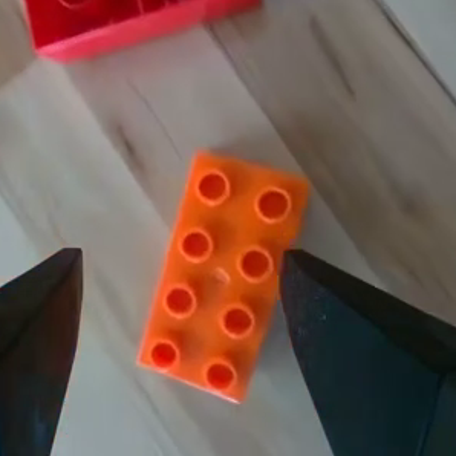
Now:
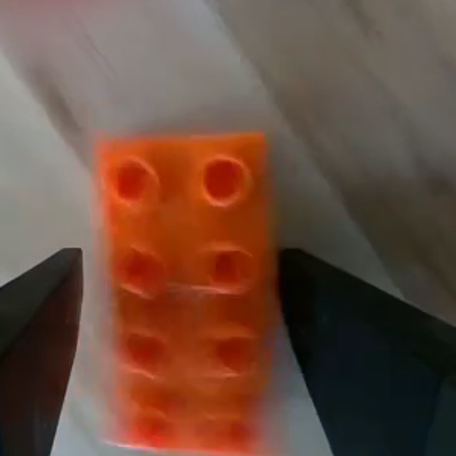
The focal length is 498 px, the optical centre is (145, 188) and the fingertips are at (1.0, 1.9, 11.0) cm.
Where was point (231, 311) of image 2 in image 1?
[256, 295]
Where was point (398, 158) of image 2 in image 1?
[378, 187]
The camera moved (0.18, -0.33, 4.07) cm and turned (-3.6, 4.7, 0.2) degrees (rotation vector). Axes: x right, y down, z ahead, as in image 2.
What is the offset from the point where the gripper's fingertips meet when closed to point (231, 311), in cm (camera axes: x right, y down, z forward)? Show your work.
In image 1: (256, 295)
Lens distortion: small
Without the rotation = (256, 295) rotated by (3.6, -4.7, -0.2) degrees = (213, 261)
Shift in y = 261 - 311 = -50 px
Pixels from centre = 261 - 188 = 73 px
Depth = (focal length * move down - pixels from centre * move ahead) / shift = (498 * (-0.33) - 73 * 4.07) / (-50) = (-164.34 - 297.11) / (-50) = -461.45 / (-50) = 9.2 cm
Right of the camera = (x - centre x) * depth / focal length = (231 - 145) * 9.2 / 498 = 1.6 cm
Down from the camera = (y - centre y) * depth / focal length = (311 - 188) * 9.2 / 498 = 2.3 cm
Offset = (right, down, depth) - fingertips = (1.6, 2.3, 9.2) - (1.0, 1.9, 11.0) = (0.6, 0.4, -1.8) cm
Would closing now pinch that exact spot? yes
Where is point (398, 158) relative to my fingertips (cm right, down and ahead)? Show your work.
In image 1: (378, 187)
Lens distortion: small
Without the rotation = (378, 187) rotated by (3.6, -4.7, -0.2) degrees = (330, 155)
Shift in x = 330 - 398 = -68 px
Pixels from centre = 330 - 145 = 185 px
Depth = (focal length * move right - pixels from centre * move ahead) / shift = (498 * 0.18 - 185 * 4.07) / (-68) = (89.64 - 752.95) / (-68) = -663.31 / (-68) = 9.8 cm
Right of the camera = (x - centre x) * depth / focal length = (398 - 145) * 9.8 / 498 = 5.0 cm
Down from the camera = (y - centre y) * depth / focal length = (158 - 188) * 9.8 / 498 = -0.6 cm
Offset = (right, down, depth) - fingertips = (5.0, -0.6, 9.8) - (1.0, 1.9, 11.0) = (4.0, -2.5, -1.2) cm
Would closing now pinch that exact spot? no
